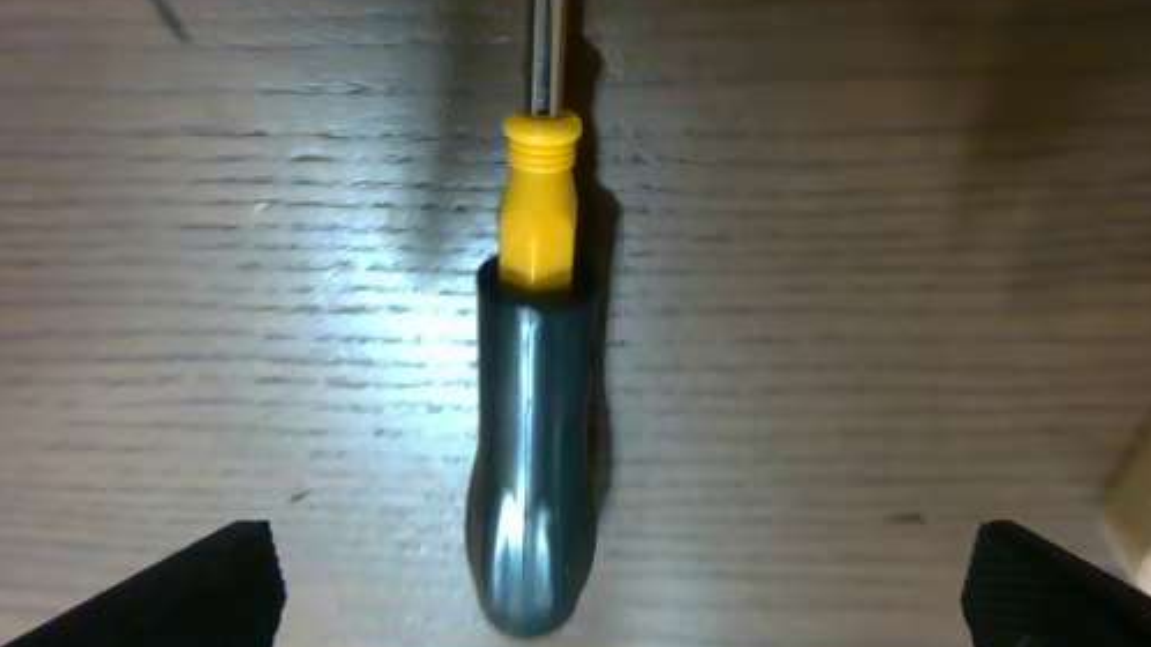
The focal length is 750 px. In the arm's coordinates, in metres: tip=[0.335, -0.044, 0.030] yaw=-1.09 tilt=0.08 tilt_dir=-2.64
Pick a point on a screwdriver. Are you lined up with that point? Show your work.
Screwdriver: pixel (528, 509)
Going straight down, the gripper lands at: (617, 388)
Error right in the picture ≈ -0.015 m
Error up in the picture ≈ -0.014 m
Picture right, in the arm's axes = (cos(yaw), sin(yaw)) = (cos(-1.09), sin(-1.09)) = (0.462, -0.887)
Picture up, in the arm's axes = (-sin(yaw), cos(yaw)) = (0.887, 0.462)
Move = error right * picture right + error up * picture up = -0.015 * (0.462, -0.887) + (-0.014) * (0.887, 0.462) = (-0.019, 0.007) m
Goal = tip + move = (0.335, -0.044) + (-0.019, 0.007) = (0.316, -0.037) m
Length of the move = sqrt((-0.019)^2 + 0.007^2) = 0.02025 m
Lined up (within 0.02 m)? 0.02025 >= 0.02, so no
